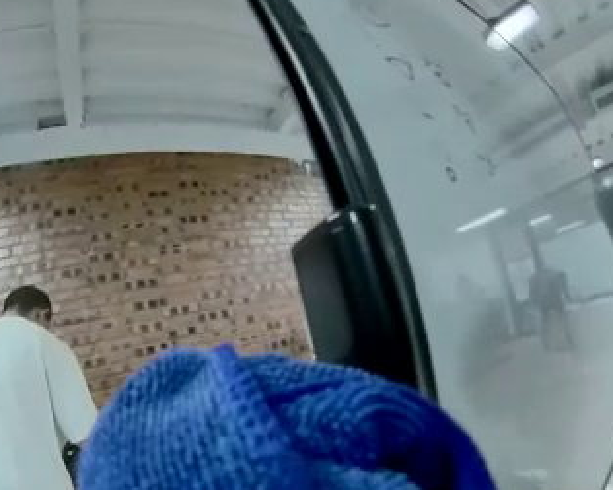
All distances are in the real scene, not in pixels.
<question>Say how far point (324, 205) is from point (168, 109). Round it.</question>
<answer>1.3 m</answer>
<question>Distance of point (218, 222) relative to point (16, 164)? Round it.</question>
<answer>1.2 m</answer>
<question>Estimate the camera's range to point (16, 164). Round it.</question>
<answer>1.2 m</answer>
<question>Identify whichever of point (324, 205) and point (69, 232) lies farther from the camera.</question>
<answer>point (324, 205)</answer>
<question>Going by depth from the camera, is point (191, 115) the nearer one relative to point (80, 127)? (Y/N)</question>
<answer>N</answer>
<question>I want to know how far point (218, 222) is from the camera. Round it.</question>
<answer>1.7 m</answer>
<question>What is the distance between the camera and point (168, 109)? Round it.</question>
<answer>2.0 m</answer>
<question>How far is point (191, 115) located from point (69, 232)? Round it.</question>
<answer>1.3 m</answer>
